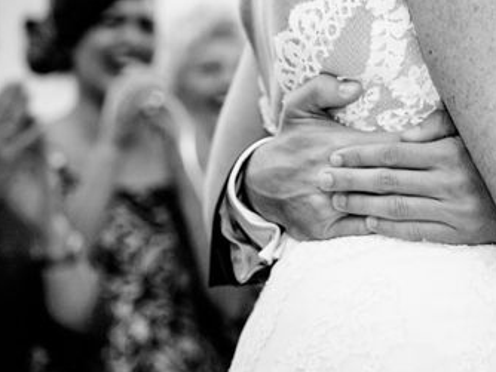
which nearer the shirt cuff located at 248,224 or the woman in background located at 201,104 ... The shirt cuff
